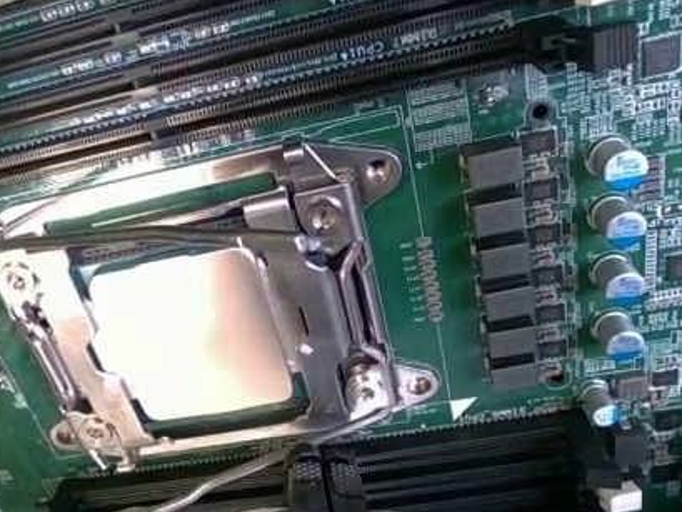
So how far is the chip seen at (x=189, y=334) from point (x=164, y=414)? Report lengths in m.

about 0.026 m

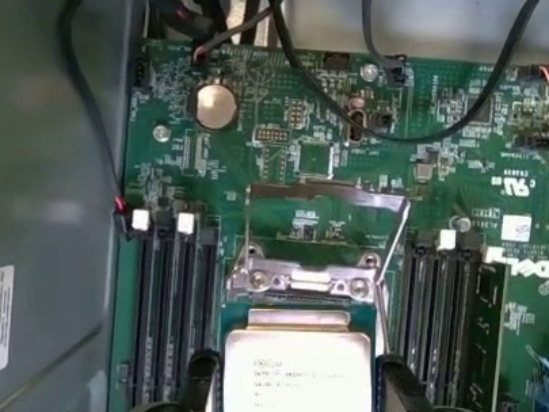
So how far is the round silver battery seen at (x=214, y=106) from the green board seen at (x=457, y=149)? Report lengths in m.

about 0.115 m

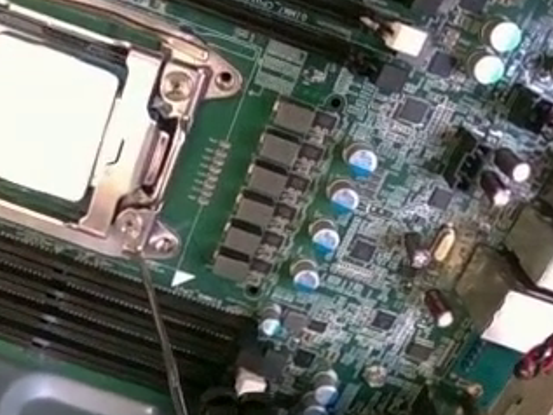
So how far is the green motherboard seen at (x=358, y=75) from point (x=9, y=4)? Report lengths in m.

about 0.100 m

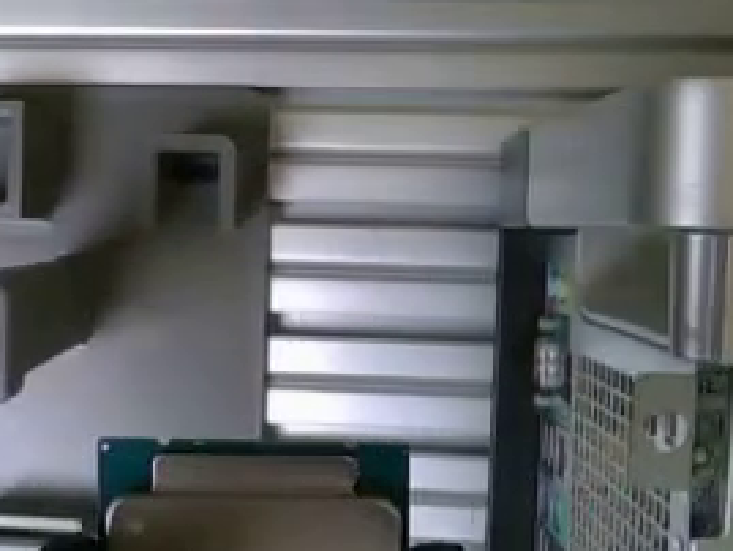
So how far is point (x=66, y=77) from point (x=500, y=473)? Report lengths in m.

about 0.199 m

